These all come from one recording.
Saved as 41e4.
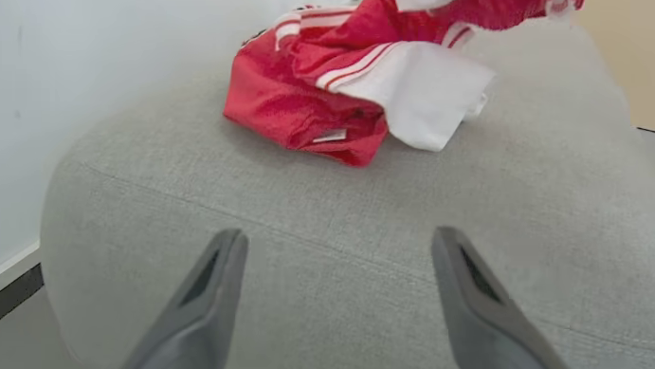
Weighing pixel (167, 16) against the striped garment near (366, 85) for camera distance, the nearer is the striped garment near (366, 85).
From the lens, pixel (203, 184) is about 0.355 metres away.
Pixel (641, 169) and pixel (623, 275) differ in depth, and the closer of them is pixel (623, 275).
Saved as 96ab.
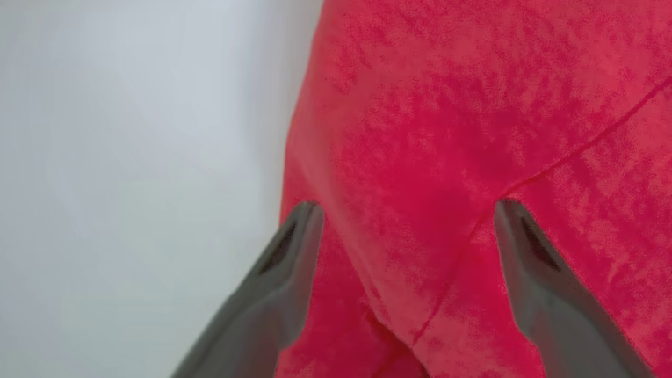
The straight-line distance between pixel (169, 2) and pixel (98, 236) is 0.098 metres.
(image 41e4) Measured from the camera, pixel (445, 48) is 0.371 metres away.
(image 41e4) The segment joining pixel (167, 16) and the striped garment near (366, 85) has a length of 0.556 metres.
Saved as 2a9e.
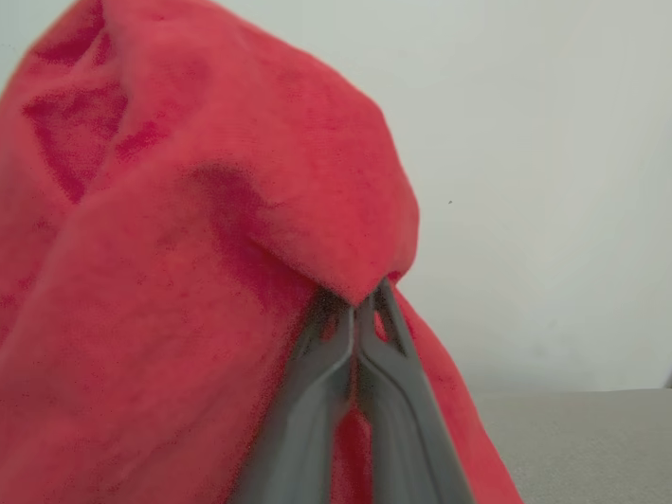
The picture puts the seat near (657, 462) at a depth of 0.469 metres.
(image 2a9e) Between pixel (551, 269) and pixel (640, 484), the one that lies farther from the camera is pixel (551, 269).
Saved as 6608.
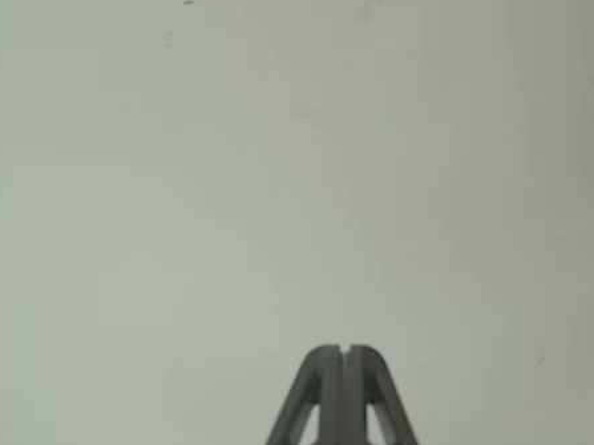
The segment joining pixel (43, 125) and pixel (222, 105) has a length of 0.167 metres.
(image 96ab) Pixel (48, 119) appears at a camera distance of 0.175 metres.
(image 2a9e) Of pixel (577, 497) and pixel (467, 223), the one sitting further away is pixel (467, 223).
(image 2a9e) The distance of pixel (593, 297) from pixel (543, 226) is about 0.184 metres.
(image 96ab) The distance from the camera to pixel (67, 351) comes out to 0.191 metres.
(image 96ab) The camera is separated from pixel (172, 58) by 0.180 metres.
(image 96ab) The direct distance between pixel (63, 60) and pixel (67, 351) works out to 0.117 metres.
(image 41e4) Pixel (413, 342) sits 0.300 metres from the camera.
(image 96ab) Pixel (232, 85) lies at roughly 0.188 metres from the camera.
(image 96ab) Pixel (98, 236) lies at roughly 0.186 metres from the camera.
